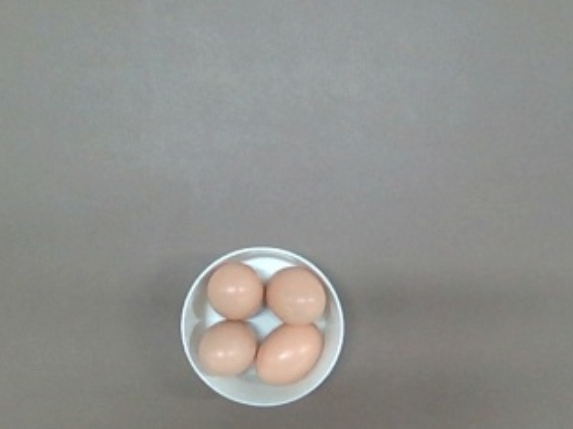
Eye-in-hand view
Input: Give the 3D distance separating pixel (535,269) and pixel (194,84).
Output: About 300 millimeters apart.
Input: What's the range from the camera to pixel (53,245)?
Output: It's roughly 558 millimeters from the lens.
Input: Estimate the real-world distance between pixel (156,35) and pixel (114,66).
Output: roughly 39 millimeters
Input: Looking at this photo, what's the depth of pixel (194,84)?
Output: I'd say 547 millimeters.
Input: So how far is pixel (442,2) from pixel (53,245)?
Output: Best guess: 350 millimeters.
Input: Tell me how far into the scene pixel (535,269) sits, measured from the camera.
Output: Maybe 550 millimeters.
